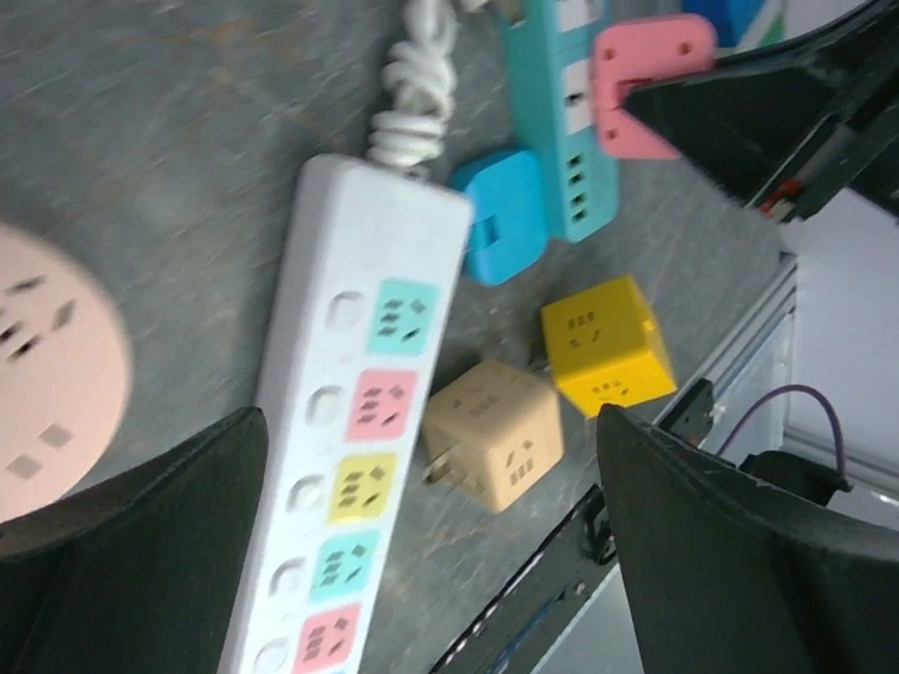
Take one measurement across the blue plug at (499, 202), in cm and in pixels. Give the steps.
Physical size ≈ 6.7 cm
Endpoints: (492, 153), (510, 277)
Size in pixels = √((510 − 492)² + (277 − 153)²) = 125 px
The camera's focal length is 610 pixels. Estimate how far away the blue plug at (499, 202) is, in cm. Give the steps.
Distance = focal length × physical size ÷ size in pixels = 610 × 6.7 ÷ 125 = 32.7 cm
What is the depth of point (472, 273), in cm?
32.7
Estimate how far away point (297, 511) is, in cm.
26.7
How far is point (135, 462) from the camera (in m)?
0.245
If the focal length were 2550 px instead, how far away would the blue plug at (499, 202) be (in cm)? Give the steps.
Distance = focal length × physical size ÷ size in pixels = 2550 × 6.7 ÷ 125 = 136.7 cm
